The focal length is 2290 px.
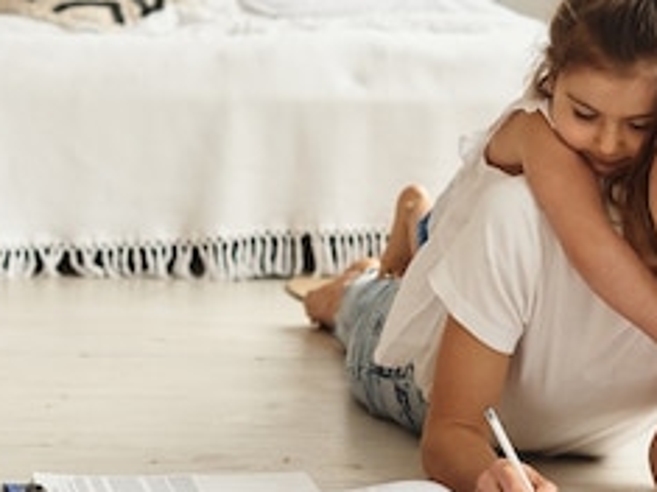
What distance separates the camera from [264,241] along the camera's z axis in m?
4.35

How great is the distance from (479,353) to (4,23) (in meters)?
2.49

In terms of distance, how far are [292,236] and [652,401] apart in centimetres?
183

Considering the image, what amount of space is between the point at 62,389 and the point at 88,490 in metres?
0.70

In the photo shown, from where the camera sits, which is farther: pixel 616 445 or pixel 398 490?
pixel 616 445

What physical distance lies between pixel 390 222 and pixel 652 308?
6.32 feet

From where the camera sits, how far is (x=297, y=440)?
9.35ft

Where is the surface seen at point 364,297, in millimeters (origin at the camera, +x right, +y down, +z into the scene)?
(50, 71, 3180)

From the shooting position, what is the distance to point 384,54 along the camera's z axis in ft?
14.5

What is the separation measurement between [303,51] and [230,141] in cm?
25

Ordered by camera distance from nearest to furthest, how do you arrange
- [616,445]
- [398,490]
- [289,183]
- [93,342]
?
1. [398,490]
2. [616,445]
3. [93,342]
4. [289,183]

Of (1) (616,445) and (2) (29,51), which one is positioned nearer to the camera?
(1) (616,445)

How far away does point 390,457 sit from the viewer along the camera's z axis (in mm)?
2760

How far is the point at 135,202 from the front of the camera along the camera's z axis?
4329 mm

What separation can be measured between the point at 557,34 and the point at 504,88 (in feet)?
6.41

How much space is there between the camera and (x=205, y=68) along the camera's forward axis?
14.4ft

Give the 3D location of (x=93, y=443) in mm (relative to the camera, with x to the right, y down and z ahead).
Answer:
(-287, 241, 2814)

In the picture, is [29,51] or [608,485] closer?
[608,485]

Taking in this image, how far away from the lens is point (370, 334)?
3.02m

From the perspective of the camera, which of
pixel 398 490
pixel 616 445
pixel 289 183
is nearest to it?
pixel 398 490

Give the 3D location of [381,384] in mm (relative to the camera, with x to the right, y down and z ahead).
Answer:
(67, 174, 2901)

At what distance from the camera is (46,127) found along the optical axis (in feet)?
14.2

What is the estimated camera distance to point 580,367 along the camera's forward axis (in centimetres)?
253
